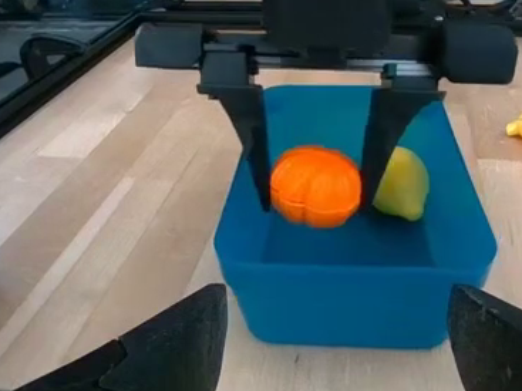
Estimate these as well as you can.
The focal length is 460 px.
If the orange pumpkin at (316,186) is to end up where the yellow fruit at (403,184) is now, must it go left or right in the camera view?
right
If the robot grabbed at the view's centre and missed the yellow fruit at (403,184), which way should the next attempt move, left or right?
right
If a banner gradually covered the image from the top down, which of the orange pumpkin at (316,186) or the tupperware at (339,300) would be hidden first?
the orange pumpkin
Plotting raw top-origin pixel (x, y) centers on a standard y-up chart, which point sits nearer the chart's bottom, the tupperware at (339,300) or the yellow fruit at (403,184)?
the yellow fruit
